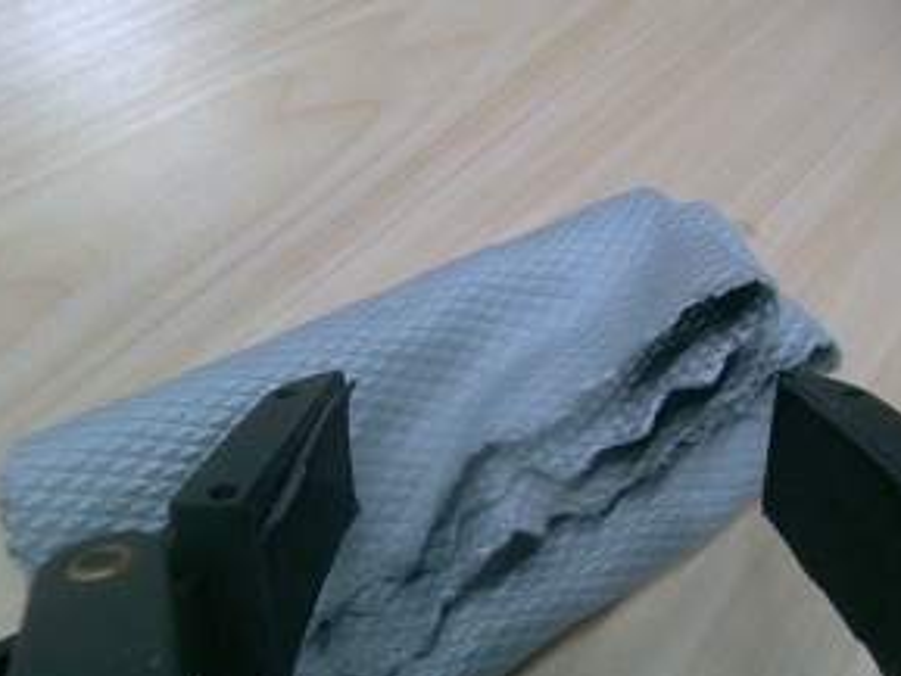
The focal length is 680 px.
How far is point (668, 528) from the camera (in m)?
0.115
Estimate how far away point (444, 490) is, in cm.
11.0
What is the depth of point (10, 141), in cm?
14.6
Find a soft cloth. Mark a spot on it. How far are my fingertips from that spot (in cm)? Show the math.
Where the fingertips would meet: pixel (550, 419), depth ~ 11.4 cm
Soft cloth: pixel (562, 366), depth ~ 11.4 cm
Forward = object depth - fingertip depth = 11.4 - 11.4 = 0.0 cm
Right of the fingertips ~ 0.2 cm
Down from the fingertips ~ -0.9 cm
Straight-line distance = sqrt(forward**2 + right**2 + down**2) = sqrt(0.0**2 + 0.2**2 + (-0.9)**2) = 0.9 cm
